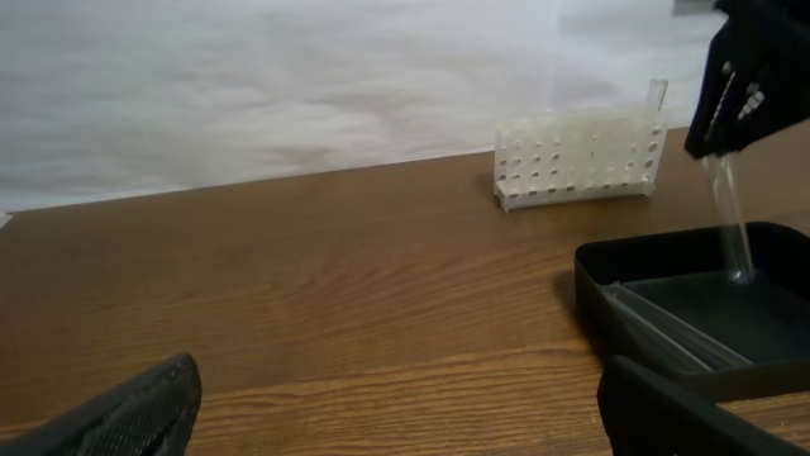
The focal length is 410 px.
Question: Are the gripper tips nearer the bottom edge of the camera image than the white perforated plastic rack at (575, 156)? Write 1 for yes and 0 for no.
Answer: 1

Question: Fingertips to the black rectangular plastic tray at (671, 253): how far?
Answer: 33.9 cm

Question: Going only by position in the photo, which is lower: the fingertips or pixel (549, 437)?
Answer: pixel (549, 437)

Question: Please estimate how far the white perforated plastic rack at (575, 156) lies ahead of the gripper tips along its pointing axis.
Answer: 37.5 cm

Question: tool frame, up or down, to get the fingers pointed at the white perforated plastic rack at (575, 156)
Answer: down

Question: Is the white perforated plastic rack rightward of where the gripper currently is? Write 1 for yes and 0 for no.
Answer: 1

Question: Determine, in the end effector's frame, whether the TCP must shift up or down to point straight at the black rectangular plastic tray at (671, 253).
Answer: down

